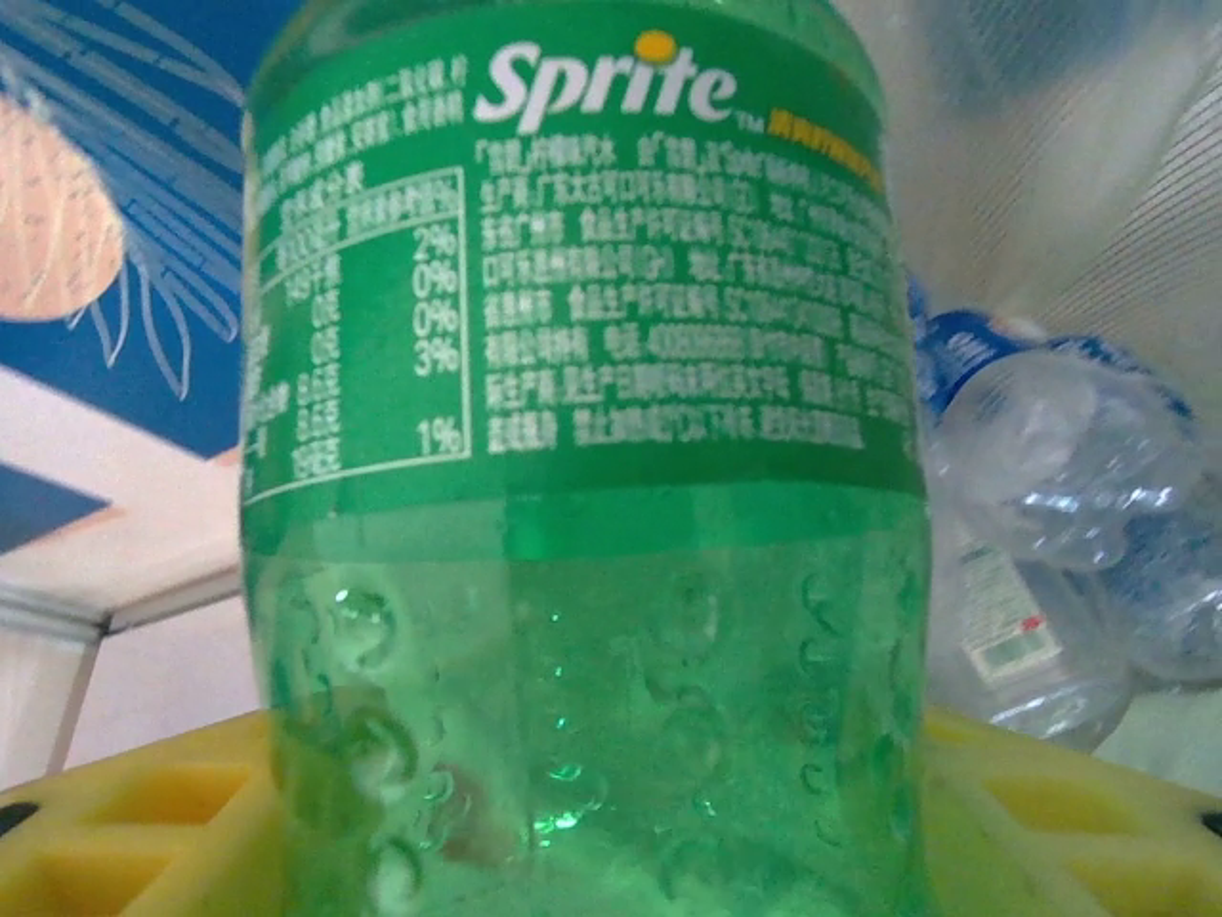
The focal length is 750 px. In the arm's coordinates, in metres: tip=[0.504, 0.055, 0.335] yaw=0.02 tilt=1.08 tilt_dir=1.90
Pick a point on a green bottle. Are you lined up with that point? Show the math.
Green bottle: pixel (587, 539)
Spot straight below the gripper: (618, 726)
Gap right in the image ≈ 0.020 m, after correcting for the viewing angle (in raw pixels, the point is left of the landing spot)
Gap up in the image ≈ 0.005 m
Image right, in the arm's axes = (cos(yaw), sin(yaw)) = (cos(0.02), sin(0.02)) = (1.000, 0.020)
Image up, in the arm's axes = (-sin(yaw), cos(yaw)) = (-0.020, 1.000)
Move = gap right × image right + gap up × image up = 0.020 × (1.000, 0.020) + 0.005 × (-0.020, 1.000) = (0.020, 0.005) m
New position = tip + move = (0.504, 0.055) + (0.020, 0.005) = (0.524, 0.060) m
Length of the move = √(0.020² + 0.005²) = 0.021 m
Lined up (within 0.02 m)? 0.021 ≥ 0.02, so no
